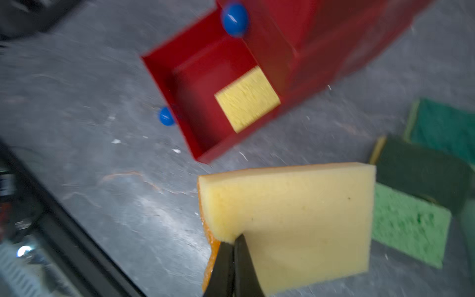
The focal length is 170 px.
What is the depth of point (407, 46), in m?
0.285
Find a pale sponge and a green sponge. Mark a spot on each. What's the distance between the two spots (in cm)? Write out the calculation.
Pale sponge: pixel (300, 210), depth ~ 9.0 cm
Green sponge: pixel (411, 223), depth ~ 21.7 cm
Offset in the image plane ~ 20.7 cm
Depth offset = 21.7 - 9.0 = 12.7 cm
Straight-line distance = sqrt(offset in the image plane**2 + depth offset**2) = sqrt(20.7**2 + 12.7**2) = 24.3 cm
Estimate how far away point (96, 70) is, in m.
0.343
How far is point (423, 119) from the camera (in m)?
0.243
